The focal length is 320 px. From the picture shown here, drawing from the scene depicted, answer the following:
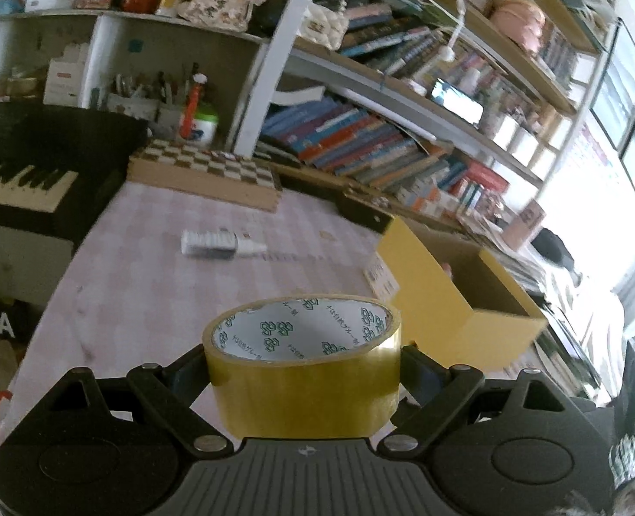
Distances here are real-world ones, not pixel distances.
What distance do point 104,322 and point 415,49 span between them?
82.9 cm

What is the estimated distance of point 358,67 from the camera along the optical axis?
59.9 cm

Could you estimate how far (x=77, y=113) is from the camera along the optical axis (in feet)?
1.602

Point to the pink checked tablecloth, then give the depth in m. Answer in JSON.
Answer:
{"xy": [152, 253], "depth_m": 0.363}

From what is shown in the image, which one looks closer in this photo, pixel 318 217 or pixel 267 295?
pixel 267 295

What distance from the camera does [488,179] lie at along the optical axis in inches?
36.77

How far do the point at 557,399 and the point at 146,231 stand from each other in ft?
1.471

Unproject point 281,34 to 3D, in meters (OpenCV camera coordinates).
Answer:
(-0.063, -0.429, 0.510)

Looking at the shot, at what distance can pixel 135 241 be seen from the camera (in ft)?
1.202

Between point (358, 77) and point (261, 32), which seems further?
point (358, 77)

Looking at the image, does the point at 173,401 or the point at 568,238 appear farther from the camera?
the point at 568,238

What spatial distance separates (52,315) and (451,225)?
0.952 m

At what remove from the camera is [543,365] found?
0.532 metres

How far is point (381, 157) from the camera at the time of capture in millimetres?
806

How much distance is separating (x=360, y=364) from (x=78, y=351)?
256mm

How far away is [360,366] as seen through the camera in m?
0.100

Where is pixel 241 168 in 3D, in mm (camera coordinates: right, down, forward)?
(-141, -169, 581)

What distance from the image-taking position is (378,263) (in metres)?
0.495

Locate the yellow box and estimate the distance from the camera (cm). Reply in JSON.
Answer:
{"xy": [447, 305], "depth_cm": 35.2}
